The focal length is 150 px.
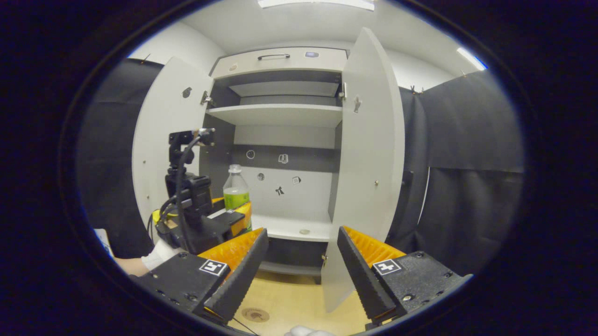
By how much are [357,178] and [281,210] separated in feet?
1.76

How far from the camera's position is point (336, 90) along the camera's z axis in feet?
1.78

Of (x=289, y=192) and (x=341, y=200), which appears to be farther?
(x=289, y=192)

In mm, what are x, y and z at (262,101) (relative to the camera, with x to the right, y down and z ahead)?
(-185, -399, 653)

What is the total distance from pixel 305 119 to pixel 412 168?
0.85m

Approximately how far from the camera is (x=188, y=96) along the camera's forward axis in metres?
0.30

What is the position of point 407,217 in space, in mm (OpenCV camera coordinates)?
(806, 388, 860)

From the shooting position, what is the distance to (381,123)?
177 mm

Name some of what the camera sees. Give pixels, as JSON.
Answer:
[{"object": "round coaster", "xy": [254, 315]}]

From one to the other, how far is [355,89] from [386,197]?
0.919 feet

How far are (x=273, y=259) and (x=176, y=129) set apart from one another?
0.73m

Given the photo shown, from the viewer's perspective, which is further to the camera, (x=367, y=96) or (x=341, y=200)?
(x=341, y=200)

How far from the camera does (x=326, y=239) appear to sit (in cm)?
45.6

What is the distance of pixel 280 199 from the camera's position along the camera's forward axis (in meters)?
0.72

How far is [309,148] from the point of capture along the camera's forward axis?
68.1 cm

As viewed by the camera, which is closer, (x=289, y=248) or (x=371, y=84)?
(x=371, y=84)

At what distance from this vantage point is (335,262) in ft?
1.18

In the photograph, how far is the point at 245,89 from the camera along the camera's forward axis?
0.55 meters
